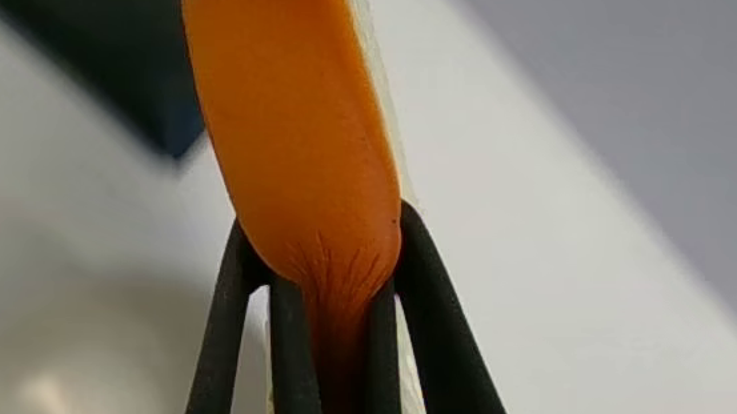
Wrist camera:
The toast slice near (297,104) from the spot at (20,225), distance? Answer: 20.9 centimeters
Is the toast slice near (297,104) nearer the camera than the spot at (563,169), or is it the reverse? Answer: the toast slice near (297,104)
Could you estimate how far the spot at (163,71) is from the camera? Answer: 29.9 centimeters
In this image, is the spot at (603,256) over 30 centimeters away from the camera? Write 1 for yes and 0 for no. Answer: 1
Ranking the spot at (547,221) and the spot at (20,225) by distance from the camera, which comes out farther? Answer: the spot at (547,221)
